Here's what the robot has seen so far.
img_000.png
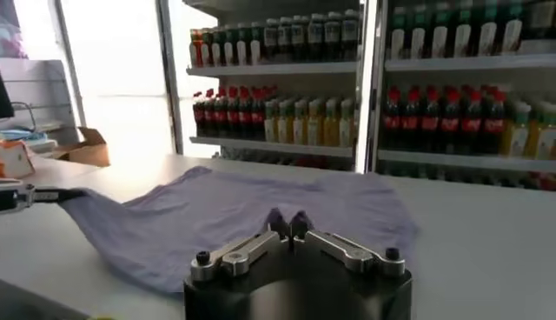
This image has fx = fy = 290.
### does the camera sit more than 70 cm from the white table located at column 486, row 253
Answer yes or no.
no

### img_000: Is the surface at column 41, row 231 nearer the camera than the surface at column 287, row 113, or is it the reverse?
the surface at column 41, row 231

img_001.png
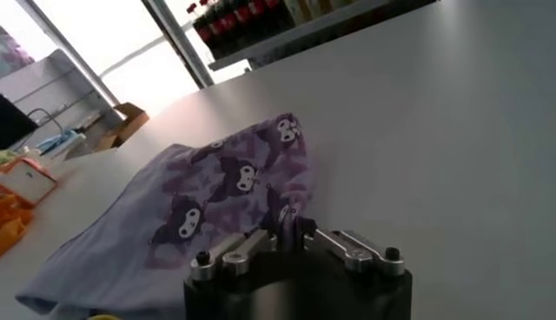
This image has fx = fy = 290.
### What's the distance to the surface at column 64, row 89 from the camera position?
274.0 cm

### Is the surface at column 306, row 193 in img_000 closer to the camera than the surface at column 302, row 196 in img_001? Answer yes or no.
no

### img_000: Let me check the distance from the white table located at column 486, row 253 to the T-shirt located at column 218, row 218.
44.2 cm

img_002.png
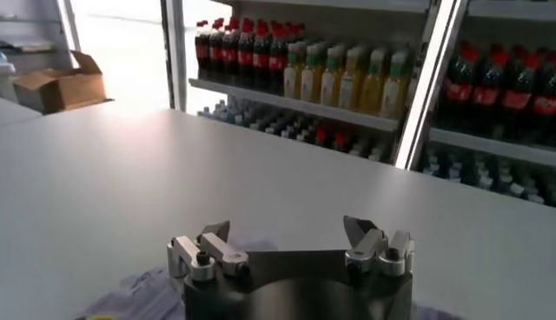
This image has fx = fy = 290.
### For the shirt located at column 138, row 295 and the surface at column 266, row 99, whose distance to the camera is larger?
the surface at column 266, row 99

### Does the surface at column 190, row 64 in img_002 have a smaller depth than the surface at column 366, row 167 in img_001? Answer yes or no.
no

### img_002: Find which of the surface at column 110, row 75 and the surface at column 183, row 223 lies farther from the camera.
the surface at column 110, row 75

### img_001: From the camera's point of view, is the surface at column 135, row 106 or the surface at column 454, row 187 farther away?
the surface at column 135, row 106

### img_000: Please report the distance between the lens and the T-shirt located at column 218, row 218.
54.4 cm

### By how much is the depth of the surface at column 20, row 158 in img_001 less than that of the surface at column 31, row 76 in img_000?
208.4 cm

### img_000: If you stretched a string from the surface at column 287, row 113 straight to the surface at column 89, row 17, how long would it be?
233.2 cm

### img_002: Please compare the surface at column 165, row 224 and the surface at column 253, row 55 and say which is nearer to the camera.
the surface at column 165, row 224

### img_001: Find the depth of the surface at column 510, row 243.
14.8 cm

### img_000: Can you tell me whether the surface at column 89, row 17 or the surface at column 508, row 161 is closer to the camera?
the surface at column 508, row 161

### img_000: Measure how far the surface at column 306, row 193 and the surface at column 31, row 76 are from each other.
335.4 cm

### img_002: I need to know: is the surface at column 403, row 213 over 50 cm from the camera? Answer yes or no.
no

